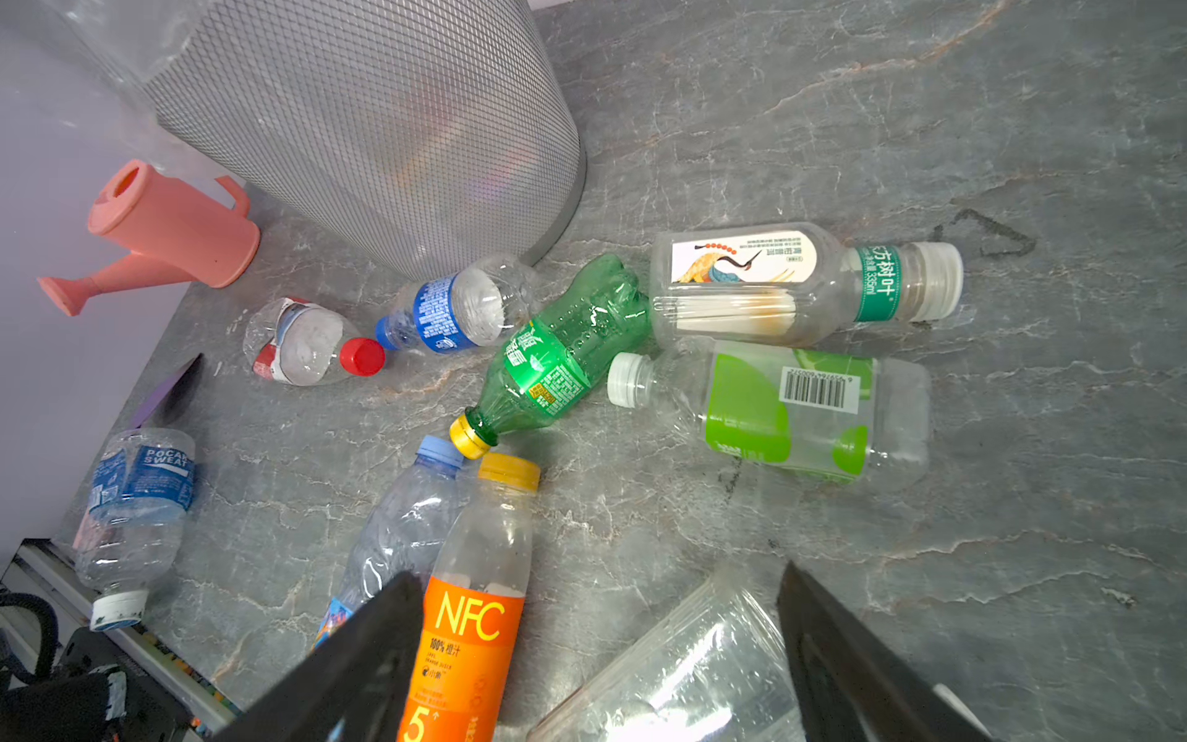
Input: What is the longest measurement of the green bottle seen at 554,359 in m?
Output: about 0.159 meters
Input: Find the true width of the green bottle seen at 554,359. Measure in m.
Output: about 0.058 meters
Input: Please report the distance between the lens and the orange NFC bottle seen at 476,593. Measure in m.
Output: about 0.229 meters
